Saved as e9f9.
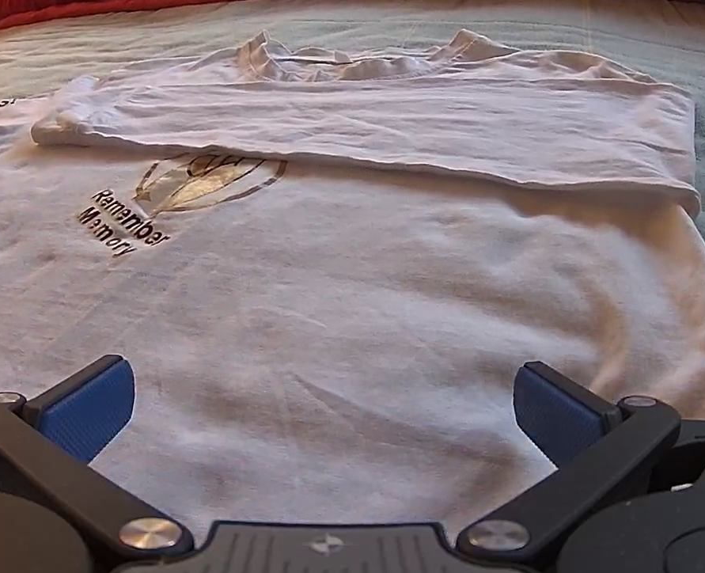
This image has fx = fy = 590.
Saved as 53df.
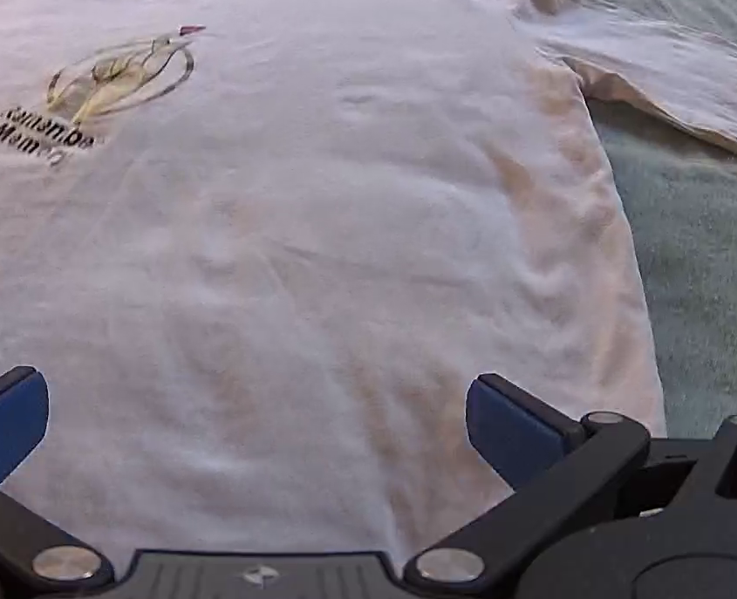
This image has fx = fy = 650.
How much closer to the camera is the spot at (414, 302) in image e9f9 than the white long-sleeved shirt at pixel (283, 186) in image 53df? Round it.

2 in

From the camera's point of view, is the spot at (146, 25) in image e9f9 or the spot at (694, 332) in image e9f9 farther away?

the spot at (146, 25) in image e9f9

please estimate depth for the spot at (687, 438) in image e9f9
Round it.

3 in

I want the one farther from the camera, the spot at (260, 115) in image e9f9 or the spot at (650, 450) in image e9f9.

the spot at (260, 115) in image e9f9

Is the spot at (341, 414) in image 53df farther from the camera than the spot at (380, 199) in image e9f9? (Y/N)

N

